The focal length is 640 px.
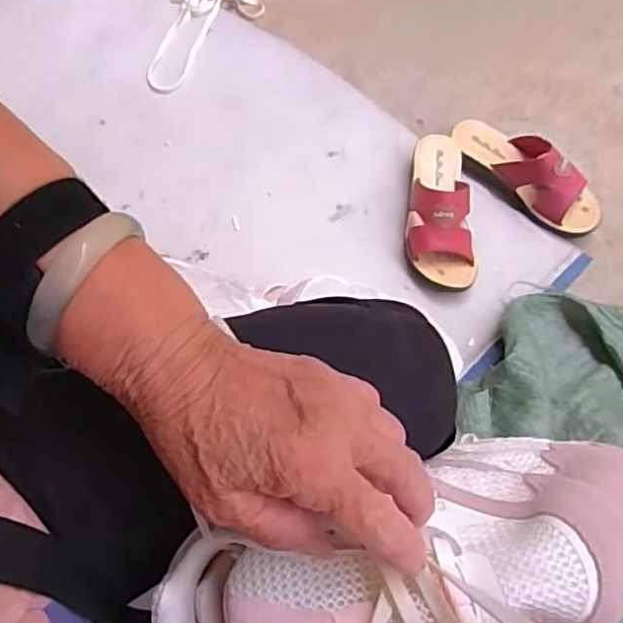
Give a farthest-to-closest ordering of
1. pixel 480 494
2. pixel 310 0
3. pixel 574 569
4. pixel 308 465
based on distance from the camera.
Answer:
1. pixel 310 0
2. pixel 480 494
3. pixel 574 569
4. pixel 308 465

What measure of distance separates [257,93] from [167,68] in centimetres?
14.6

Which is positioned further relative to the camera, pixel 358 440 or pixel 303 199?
pixel 303 199

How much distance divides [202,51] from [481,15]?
43.4 cm

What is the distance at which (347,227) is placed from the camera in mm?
883

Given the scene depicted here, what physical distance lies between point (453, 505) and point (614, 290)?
663 mm

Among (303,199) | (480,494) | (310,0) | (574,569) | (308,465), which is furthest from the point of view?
(310,0)

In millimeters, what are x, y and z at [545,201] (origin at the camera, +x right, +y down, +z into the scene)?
(307, -143, 883)

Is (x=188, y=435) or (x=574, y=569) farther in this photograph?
(x=574, y=569)

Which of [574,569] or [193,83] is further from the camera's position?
[193,83]

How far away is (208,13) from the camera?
1.036 m

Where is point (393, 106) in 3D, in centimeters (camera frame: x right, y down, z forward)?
(11.8, -30.3, 97.7)

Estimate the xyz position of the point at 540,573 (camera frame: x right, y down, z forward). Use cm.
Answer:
(9.6, 11.1, 27.2)

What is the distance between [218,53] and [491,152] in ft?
1.439

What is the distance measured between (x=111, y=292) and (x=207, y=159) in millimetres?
718

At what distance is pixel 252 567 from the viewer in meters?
0.279

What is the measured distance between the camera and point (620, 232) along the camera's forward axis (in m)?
0.920

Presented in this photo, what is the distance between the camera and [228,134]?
0.934 metres

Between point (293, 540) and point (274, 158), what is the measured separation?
73.6 cm

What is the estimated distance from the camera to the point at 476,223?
88.5 cm

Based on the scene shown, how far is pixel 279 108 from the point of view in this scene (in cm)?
94.5

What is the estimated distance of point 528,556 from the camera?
0.276 meters

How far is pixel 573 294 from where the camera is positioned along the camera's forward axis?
2.764 ft
